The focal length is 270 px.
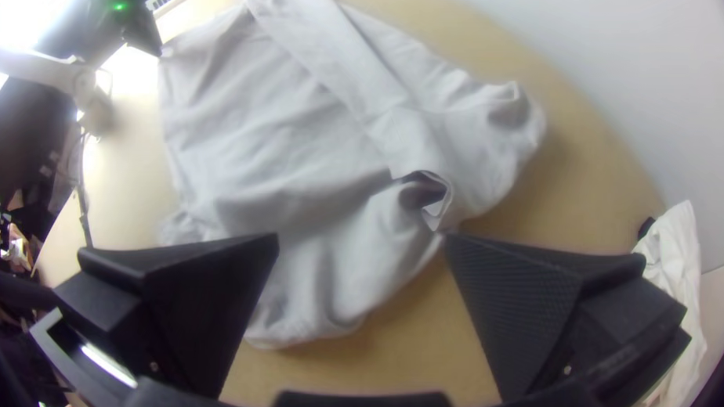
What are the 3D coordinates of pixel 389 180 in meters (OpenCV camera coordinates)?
(0.028, -0.023, 0.267)

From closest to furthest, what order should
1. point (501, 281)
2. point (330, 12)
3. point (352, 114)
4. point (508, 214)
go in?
1. point (501, 281)
2. point (508, 214)
3. point (352, 114)
4. point (330, 12)

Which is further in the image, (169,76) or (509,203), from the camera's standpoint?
(169,76)

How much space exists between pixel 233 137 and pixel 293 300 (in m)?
0.199

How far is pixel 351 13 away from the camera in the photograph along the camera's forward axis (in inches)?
14.12

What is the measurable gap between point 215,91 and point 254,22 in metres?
0.165

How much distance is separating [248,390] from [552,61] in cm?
72.7

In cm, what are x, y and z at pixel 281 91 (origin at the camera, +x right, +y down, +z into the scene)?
(-10.3, -14.0, 30.9)

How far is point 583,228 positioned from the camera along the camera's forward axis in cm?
25.3

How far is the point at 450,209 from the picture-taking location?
215 mm

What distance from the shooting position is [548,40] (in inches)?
14.61

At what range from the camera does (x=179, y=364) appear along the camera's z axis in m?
0.046

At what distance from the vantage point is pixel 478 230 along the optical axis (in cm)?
25.7

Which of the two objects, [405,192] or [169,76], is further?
[169,76]

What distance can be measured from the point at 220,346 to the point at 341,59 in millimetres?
352

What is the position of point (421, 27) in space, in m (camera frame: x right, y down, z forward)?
(0.095, -0.273, 0.349)

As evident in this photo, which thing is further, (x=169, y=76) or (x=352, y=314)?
(x=169, y=76)

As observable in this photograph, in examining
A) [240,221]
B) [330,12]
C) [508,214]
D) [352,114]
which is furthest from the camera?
[330,12]

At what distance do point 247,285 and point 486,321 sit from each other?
0.080 metres

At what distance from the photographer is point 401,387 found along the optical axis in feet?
0.691

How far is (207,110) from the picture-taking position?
303 millimetres

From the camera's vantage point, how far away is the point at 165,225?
0.831 ft

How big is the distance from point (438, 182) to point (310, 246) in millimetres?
132
